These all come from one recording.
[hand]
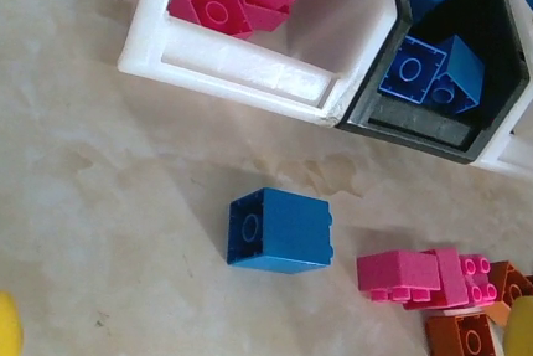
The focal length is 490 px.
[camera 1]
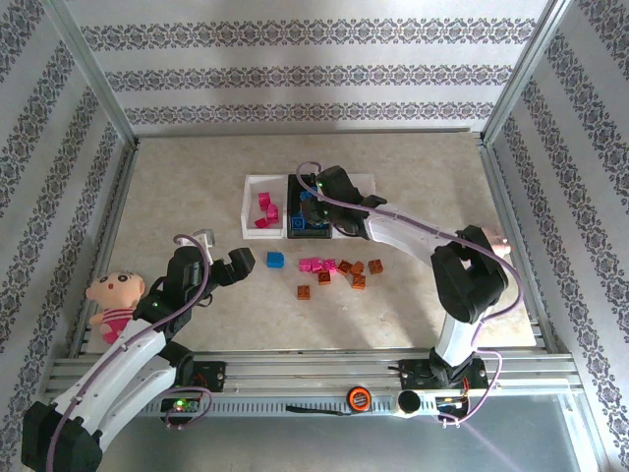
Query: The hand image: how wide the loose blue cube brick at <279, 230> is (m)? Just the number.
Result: 0.050
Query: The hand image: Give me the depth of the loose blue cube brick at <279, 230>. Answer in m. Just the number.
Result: 0.218
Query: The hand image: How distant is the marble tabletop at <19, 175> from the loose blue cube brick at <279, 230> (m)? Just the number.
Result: 0.111
